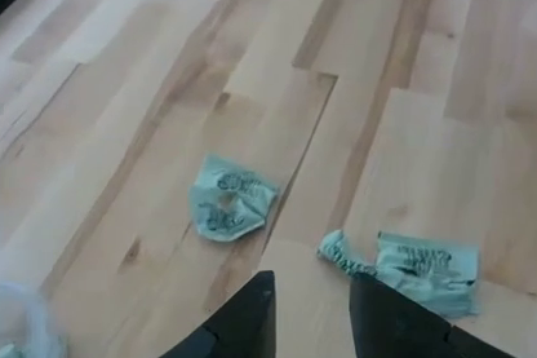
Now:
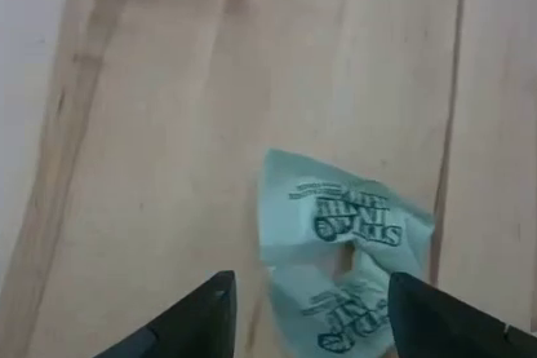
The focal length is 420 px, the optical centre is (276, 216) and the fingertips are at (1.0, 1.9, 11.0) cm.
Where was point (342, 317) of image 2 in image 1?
[218, 214]
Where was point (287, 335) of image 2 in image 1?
[194, 218]
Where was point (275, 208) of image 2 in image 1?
[204, 176]
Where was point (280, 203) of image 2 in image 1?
[207, 175]
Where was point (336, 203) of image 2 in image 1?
[232, 178]
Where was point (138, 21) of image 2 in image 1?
[178, 110]
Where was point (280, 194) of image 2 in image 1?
[208, 172]
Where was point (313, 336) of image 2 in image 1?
[205, 221]
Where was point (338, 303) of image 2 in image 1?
[220, 211]
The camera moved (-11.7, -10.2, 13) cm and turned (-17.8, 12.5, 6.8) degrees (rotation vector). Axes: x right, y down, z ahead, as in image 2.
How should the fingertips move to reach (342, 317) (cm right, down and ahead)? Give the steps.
In image 1: (218, 214)
Lens distortion: small
Without the rotation = (218, 214) rotated by (17.8, -12.5, -6.8) degrees = (106, 88)
Shift in x = 106 − 342 = -236 px
Pixels from centre = 106 − 276 = -170 px
Depth = (focal length × move right − pixels from centre × move ahead) / shift = (420 × (-11.7) − (-170) × 13) / (-236) = (-4914 − (-2210)) / (-236) = -2704 / (-236) = 11.5 cm
Right of the camera = (x − centre x) × depth / focal length = (342 − 276) × 11.5 / 420 = 1.8 cm
Down from the camera = (y − centre y) × depth / focal length = (317 − 216) × 11.5 / 420 = 2.8 cm
Offset = (right, down, depth) − fingertips = (1.8, 2.8, 11.5) − (1.0, 1.9, 11.0) = (0.8, 0.9, 0.5) cm
Would the fingertips close on that exact spot? yes
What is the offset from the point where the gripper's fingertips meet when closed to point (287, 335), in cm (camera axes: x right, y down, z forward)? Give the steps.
In image 1: (194, 218)
Lens distortion: small
Without the rotation = (194, 218) rotated by (17.8, -12.5, -6.8) degrees = (79, 95)
Shift in y = 95 − 335 = -240 px
Pixels from centre = 95 − 216 = -121 px
Depth = (focal length × move down − pixels from centre × move ahead) / shift = (420 × (-10.2) − (-121) × 13) / (-240) = (-4284 − (-1573)) / (-240) = -2711 / (-240) = 11.3 cm
Right of the camera = (x − centre x) × depth / focal length = (287 − 276) × 11.3 / 420 = 0.3 cm
Down from the camera = (y − centre y) × depth / focal length = (335 − 216) × 11.3 / 420 = 3.2 cm
Offset = (right, down, depth) − fingertips = (0.3, 3.2, 11.3) − (1.0, 1.9, 11.0) = (-0.7, 1.3, 0.3) cm
Would the fingertips close on that exact spot? maybe
